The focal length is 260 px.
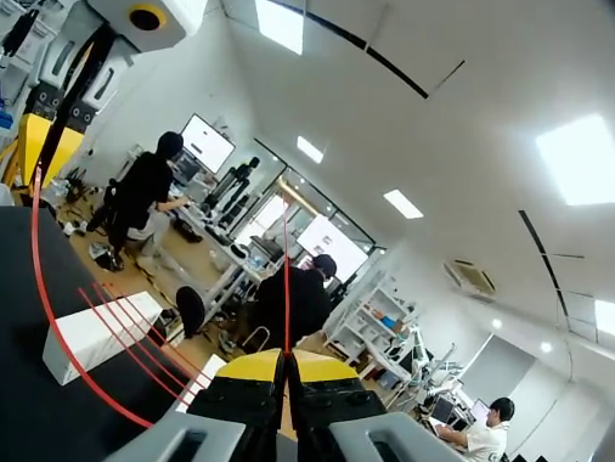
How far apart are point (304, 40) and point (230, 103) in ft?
8.112

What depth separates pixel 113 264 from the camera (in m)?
1.646

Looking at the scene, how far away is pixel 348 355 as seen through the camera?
4.564m

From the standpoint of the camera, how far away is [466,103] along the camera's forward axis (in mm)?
1379

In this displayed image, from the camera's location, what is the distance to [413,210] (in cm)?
364.9

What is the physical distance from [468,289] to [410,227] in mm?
1754

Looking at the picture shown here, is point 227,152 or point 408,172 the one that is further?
point 408,172

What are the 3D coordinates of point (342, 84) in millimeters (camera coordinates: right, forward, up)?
(377, 2298, 1493)

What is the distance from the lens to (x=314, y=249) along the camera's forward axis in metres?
2.366

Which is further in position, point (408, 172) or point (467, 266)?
point (467, 266)

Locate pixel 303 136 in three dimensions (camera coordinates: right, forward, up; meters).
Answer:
(-0.059, 4.475, 1.724)

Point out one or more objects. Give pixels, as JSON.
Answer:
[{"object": "strand", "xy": [45, 296]}]

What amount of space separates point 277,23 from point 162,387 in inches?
108.90

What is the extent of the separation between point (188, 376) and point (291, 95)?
11.896ft

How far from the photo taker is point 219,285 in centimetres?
197.3

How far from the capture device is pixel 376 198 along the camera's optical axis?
4.453 metres

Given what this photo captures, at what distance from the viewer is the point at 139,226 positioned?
157.6 centimetres
